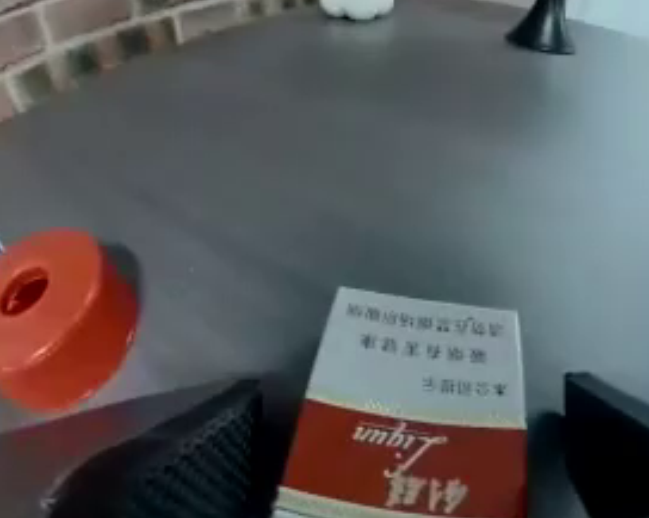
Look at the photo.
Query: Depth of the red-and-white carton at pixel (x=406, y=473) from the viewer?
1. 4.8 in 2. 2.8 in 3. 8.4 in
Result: 2
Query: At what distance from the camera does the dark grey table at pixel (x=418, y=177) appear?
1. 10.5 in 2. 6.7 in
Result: 2
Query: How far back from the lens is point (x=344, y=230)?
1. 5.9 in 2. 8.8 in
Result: 1
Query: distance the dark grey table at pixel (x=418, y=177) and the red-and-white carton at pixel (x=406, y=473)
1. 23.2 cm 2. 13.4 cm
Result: 2
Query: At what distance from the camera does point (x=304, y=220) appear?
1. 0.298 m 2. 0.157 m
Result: 2
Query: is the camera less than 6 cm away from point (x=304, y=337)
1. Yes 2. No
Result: 2
